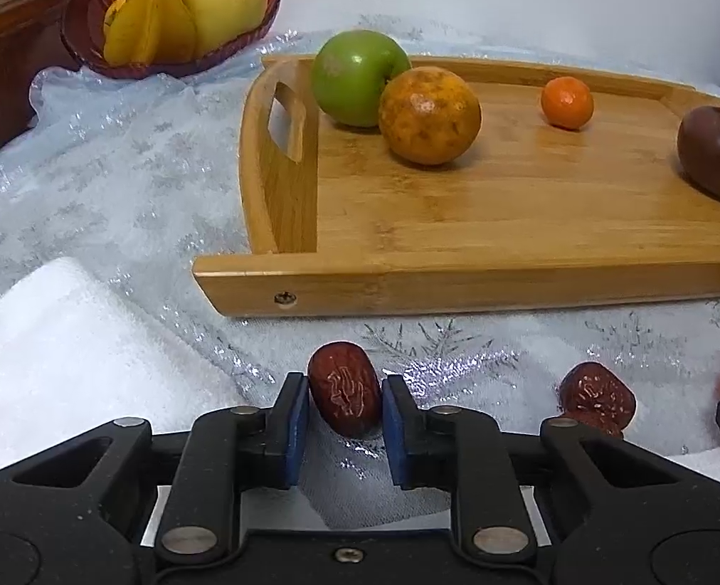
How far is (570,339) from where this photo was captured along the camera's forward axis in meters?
0.195

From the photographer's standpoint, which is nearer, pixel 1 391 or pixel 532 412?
pixel 1 391

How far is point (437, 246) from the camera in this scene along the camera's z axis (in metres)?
0.222

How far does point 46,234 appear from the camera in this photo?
0.245 metres

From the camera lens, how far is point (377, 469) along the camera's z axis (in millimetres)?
156

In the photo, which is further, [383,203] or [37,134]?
[37,134]

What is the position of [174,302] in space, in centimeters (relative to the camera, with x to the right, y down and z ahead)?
(-7.4, 0.4, 20.4)

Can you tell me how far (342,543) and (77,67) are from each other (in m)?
0.527

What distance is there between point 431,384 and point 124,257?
147mm

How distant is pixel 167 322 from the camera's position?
0.194 meters

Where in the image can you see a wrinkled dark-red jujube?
[343, 387]

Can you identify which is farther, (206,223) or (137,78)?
(137,78)

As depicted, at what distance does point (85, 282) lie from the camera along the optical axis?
0.532ft

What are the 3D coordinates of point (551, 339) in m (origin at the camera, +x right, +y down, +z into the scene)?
(0.074, 0.019, 0.195)

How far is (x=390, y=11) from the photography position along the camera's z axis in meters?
0.635

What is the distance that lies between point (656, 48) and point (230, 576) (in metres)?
0.849

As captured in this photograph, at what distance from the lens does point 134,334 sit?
15.2 centimetres

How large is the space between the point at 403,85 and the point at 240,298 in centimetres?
13.7
